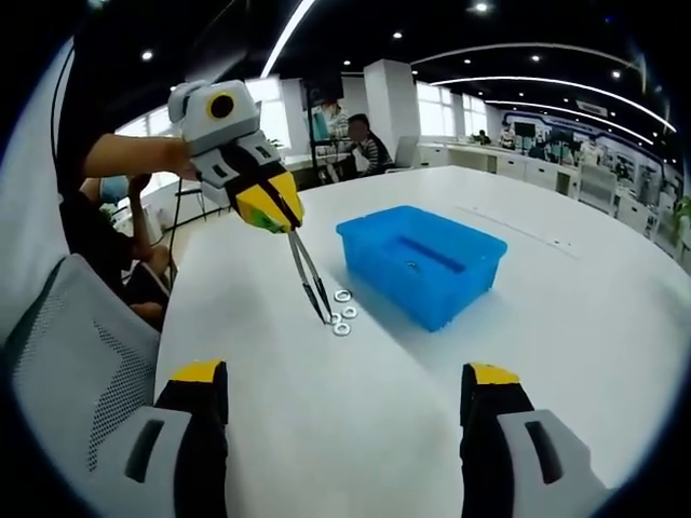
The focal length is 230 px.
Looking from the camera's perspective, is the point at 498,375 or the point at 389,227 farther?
the point at 389,227

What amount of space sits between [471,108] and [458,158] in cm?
381.5

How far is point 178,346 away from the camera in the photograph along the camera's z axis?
7.38 inches

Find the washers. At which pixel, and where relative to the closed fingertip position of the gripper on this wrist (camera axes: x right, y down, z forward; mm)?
(346,313), offset (-5, -12, 95)

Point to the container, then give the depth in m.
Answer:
[421, 260], 0.282 m

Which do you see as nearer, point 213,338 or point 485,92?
point 213,338

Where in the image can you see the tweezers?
(320, 287)

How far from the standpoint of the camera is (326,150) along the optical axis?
2085 mm

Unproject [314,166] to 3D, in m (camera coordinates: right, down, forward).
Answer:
(-0.289, -0.863, 1.901)

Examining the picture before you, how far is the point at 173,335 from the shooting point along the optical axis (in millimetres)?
202

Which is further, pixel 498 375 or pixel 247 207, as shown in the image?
pixel 247 207

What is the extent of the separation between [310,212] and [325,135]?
1489mm

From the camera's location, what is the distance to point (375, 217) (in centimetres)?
30.1

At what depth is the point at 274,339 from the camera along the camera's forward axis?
19.8 centimetres

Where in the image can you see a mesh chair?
(75, 357)

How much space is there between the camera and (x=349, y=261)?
0.929 feet

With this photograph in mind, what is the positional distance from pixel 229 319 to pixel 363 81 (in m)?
5.246

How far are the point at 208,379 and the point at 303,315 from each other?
144mm

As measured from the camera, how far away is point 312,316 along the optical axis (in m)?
0.221

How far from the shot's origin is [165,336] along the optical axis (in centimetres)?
20.1

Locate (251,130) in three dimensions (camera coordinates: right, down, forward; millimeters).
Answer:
(-98, -136, 190)
